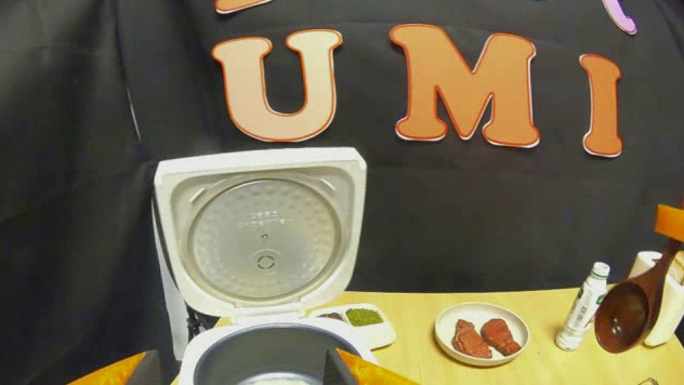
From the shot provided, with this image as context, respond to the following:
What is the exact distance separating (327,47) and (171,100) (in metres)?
0.47

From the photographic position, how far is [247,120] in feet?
2.75

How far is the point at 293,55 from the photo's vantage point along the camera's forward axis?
0.77 m

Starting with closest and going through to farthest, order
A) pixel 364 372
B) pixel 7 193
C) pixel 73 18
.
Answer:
pixel 364 372 → pixel 7 193 → pixel 73 18

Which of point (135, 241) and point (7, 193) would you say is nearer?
point (7, 193)

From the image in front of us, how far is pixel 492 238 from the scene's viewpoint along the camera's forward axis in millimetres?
798

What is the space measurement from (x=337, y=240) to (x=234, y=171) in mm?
166

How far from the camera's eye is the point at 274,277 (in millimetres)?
442

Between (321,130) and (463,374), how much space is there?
65.7 cm

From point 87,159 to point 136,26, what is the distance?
50.7cm

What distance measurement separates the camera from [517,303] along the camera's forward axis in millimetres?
738

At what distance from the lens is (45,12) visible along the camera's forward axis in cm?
50.2

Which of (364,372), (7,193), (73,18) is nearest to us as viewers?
(364,372)

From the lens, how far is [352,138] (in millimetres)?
793

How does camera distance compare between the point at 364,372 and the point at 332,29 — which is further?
the point at 332,29

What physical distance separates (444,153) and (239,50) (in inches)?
22.31

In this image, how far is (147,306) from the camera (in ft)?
2.86

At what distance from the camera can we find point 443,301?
76.9 cm

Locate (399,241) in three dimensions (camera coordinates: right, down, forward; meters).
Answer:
(0.146, 0.132, 0.833)

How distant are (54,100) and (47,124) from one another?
0.08m

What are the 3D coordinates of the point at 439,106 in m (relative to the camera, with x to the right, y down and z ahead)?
(0.230, -0.216, 0.739)

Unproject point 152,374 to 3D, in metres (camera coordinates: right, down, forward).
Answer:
(-0.074, 0.088, 0.109)

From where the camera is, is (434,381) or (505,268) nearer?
(434,381)
